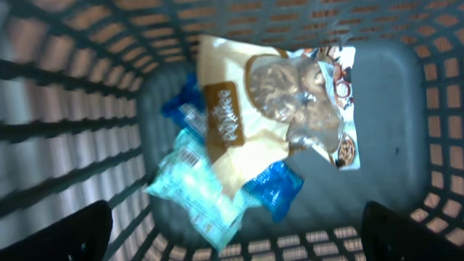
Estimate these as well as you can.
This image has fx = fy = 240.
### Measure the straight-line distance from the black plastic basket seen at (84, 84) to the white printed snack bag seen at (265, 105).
approx. 6.2in

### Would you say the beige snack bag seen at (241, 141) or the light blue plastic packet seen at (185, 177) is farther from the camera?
the light blue plastic packet

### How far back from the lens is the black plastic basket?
approx. 7.1in

